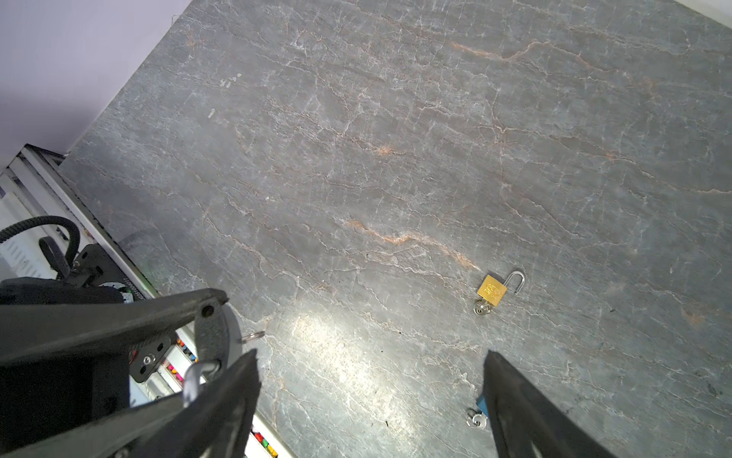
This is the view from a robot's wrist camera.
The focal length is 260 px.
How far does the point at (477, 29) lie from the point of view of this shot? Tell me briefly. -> Around 35.3 cm.
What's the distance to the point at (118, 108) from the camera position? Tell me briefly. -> Somewhere near 41.8 cm.
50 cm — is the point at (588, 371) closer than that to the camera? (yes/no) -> Yes.
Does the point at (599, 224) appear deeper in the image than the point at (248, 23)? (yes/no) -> No.
